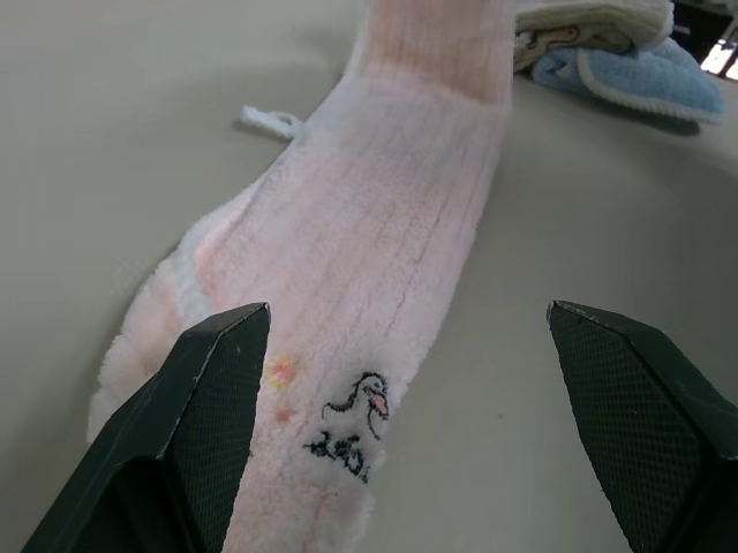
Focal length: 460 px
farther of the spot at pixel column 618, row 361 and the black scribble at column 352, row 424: the black scribble at column 352, row 424
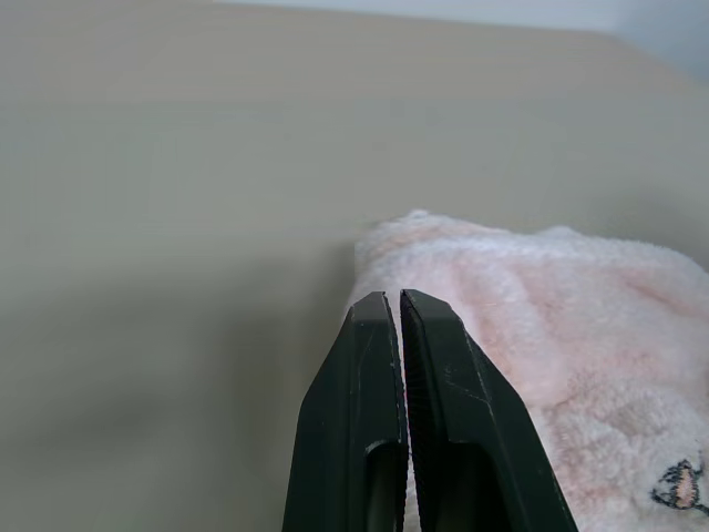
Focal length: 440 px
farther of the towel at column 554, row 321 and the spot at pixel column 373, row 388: the towel at column 554, row 321
